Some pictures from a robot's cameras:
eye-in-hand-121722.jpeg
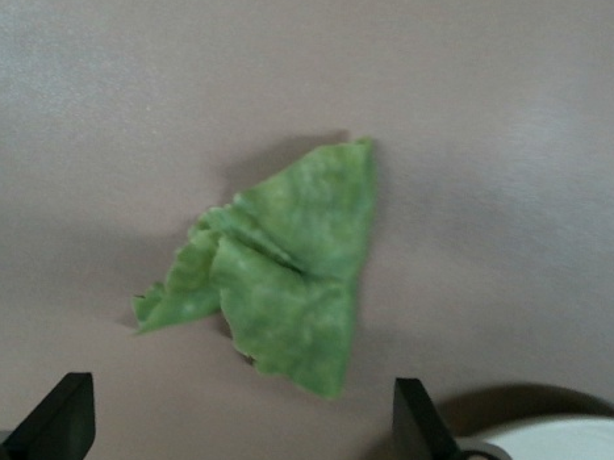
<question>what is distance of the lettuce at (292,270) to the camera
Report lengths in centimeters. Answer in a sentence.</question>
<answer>It's about 22.4 cm away.</answer>
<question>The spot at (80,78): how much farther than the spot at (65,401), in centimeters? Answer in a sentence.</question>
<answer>The spot at (80,78) is farther by 8.2 cm.</answer>
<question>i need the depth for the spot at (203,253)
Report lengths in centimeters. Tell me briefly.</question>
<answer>Approximately 22.1 cm.</answer>
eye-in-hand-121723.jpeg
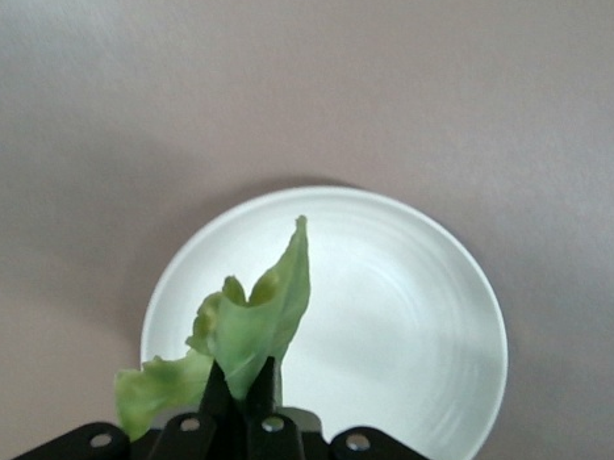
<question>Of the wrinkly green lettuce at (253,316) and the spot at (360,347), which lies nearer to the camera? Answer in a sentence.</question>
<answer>The wrinkly green lettuce at (253,316) sits closer.</answer>
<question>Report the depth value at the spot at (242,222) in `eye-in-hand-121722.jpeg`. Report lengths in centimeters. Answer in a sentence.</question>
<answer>The depth is 21.9 cm.</answer>
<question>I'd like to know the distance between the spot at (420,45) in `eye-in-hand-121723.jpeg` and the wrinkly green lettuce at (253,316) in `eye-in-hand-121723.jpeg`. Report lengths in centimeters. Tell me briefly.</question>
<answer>Looks like 19.3 cm.</answer>
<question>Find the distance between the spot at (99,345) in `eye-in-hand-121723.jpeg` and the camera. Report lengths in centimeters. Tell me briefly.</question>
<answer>Around 30.2 cm.</answer>
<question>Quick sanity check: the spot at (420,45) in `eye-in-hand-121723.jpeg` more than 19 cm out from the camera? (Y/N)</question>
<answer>Y</answer>
